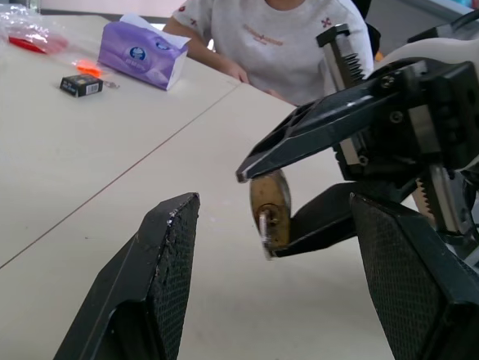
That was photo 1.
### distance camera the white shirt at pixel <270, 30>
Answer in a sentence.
The photo places the white shirt at pixel <270, 30> at a depth of 0.839 m.

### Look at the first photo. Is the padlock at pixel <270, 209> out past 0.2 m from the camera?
no

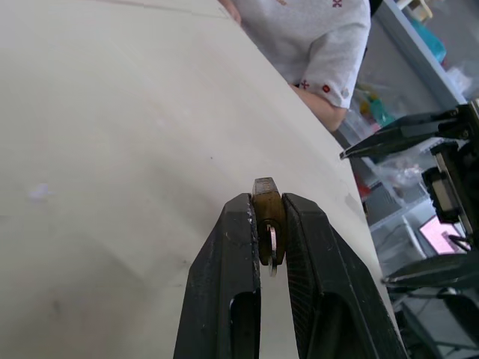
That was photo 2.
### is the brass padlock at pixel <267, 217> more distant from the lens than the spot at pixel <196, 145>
no

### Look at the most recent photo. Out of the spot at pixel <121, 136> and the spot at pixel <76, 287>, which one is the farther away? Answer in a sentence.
From the camera's viewpoint, the farther of the spot at pixel <121, 136> and the spot at pixel <76, 287> is the spot at pixel <121, 136>.

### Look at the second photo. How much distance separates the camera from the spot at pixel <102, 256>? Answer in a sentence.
Along the camera's viewing axis, the spot at pixel <102, 256> is 0.099 m out.

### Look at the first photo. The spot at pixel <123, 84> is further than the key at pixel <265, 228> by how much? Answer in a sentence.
Along the optical axis, the spot at pixel <123, 84> lies beyond the key at pixel <265, 228> by 0.358 m.

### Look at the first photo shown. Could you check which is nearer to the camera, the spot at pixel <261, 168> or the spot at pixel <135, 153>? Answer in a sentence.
Weighing the spot at pixel <261, 168> against the spot at pixel <135, 153> for camera distance, the nearer is the spot at pixel <261, 168>.

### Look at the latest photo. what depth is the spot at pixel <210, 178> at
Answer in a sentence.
Seen from the camera, the spot at pixel <210, 178> lies at a depth of 0.178 m.

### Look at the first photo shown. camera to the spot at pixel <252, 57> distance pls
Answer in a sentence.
The spot at pixel <252, 57> appears at a camera distance of 0.870 m.

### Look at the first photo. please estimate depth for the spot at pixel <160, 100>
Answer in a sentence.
Seen from the camera, the spot at pixel <160, 100> lies at a depth of 0.487 m.

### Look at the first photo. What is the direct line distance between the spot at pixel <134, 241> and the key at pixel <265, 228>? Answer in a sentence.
The real-world distance between the spot at pixel <134, 241> and the key at pixel <265, 228> is approximately 0.069 m.

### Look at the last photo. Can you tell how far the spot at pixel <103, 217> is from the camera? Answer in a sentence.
The depth of the spot at pixel <103, 217> is 0.108 m.

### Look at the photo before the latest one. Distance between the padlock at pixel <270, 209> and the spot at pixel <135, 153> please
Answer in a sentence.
The straight-line distance between the padlock at pixel <270, 209> and the spot at pixel <135, 153> is 0.257 m.

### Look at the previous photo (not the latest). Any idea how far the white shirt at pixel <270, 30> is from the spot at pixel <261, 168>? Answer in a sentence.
Going straight from the white shirt at pixel <270, 30> to the spot at pixel <261, 168> covers 0.835 m.

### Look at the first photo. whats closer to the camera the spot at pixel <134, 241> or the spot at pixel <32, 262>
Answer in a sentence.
Between the spot at pixel <32, 262> and the spot at pixel <134, 241>, the nearer to the camera turns out to be the spot at pixel <134, 241>.

